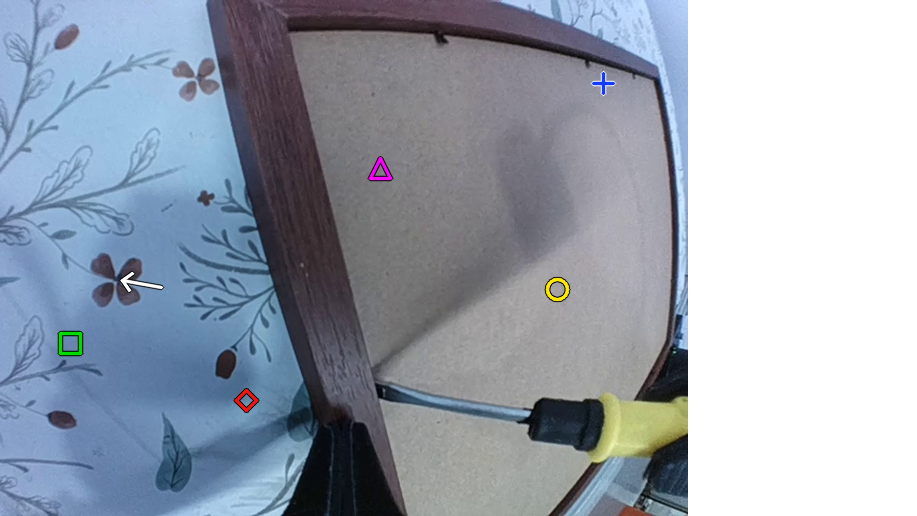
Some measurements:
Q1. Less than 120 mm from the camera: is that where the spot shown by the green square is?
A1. yes

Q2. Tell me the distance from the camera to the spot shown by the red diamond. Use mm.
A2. About 95 mm.

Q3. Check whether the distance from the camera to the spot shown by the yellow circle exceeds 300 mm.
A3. no

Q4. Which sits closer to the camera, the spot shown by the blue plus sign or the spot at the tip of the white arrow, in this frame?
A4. The spot at the tip of the white arrow, by the look of it.

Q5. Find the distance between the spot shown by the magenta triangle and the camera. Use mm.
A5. It's 104 mm away.

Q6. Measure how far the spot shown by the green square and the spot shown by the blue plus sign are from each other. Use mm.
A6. Close to 300 mm.

